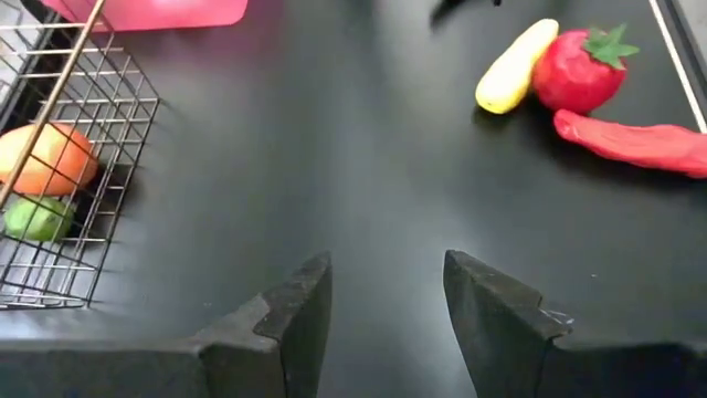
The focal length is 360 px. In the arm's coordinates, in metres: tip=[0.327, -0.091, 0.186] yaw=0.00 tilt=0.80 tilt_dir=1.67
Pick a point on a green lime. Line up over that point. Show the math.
Green lime: pixel (42, 224)
Going straight down, the gripper lands at: (396, 331)
Offset right in the picture ≈ -0.320 m
Offset up in the picture ≈ 0.093 m
Picture right, in the arm's axes = (cos(yaw), sin(yaw)) = (cos(0.00), sin(0.00)) = (1.000, 0.000)
Picture up, in the arm's axes = (-sin(yaw), cos(yaw)) = (0.000, 1.000)
Move = offset right × picture right + offset up × picture up = -0.320 × (1.000, 0.000) + 0.093 × (0.000, 1.000) = (-0.320, 0.093) m
Goal = tip + move = (0.327, -0.091) + (-0.320, 0.093) = (0.007, 0.002) m
Distance to move = √((-0.320)² + 0.093²) = 0.333 m
Already lined up (within 0.02 m)? 0.333 ≥ 0.02, so no
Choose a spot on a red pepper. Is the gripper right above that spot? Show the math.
Red pepper: pixel (664, 147)
Going straight down, the gripper lands at: (396, 331)
Offset right in the picture ≈ 0.216 m
Offset up in the picture ≈ 0.127 m
Picture right, in the arm's axes = (cos(yaw), sin(yaw)) = (cos(0.00), sin(0.00)) = (1.000, 0.000)
Picture up, in the arm's axes = (-sin(yaw), cos(yaw)) = (0.000, 1.000)
Move = offset right × picture right + offset up × picture up = 0.216 × (1.000, 0.000) + 0.127 × (0.000, 1.000) = (0.216, 0.127) m
Goal = tip + move = (0.327, -0.091) + (0.216, 0.127) = (0.543, 0.036) m
Distance to move = √(0.216² + 0.127²) = 0.251 m
Lined up (within 0.02 m)? 0.251 ≥ 0.02, so no
